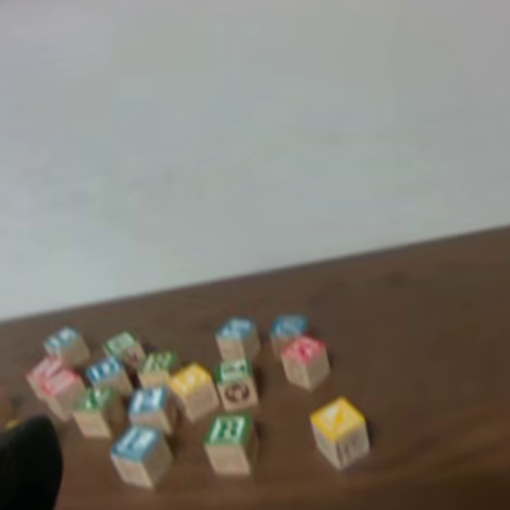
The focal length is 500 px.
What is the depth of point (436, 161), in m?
0.594
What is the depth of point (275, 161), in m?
0.584
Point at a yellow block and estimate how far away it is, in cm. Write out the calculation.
Position in the image: (337, 418)
Opposite edges: (318, 430), (356, 409)
Apparent span = √((356 − 318)² + (430 − 409)²) = 43 px
True span ≈ 3.1 cm
Distance from the camera = focal length × true span ÷ apparent span = 500 × 3.1 ÷ 43 = 36.0 cm
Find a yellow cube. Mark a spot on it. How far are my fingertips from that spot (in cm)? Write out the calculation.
Where the fingertips would meet: at (303, 460), depth ≈ 9.5 cm
Yellow cube: at (193, 387), depth ≈ 42.2 cm
Ahead = object depth − fingertip depth = 42.2 − 9.5 = 32.7 cm
Right of the fingertips ≈ -9.3 cm
Down from the fingertips ≈ 5.8 cm
Total distance = √(ahead² + right² + down²) = √(32.7² + (-9.3)² + 5.8²) = 34.5 cm
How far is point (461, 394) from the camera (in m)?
0.393
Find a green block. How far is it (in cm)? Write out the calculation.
Position in the image: (232, 430)
Opposite edges: (210, 429), (252, 429)
Apparent span = 252 − 210 = 42 px
True span ≈ 3.2 cm
Distance from the camera = focal length × true span ÷ apparent span = 500 × 3.2 ÷ 42 = 38.1 cm
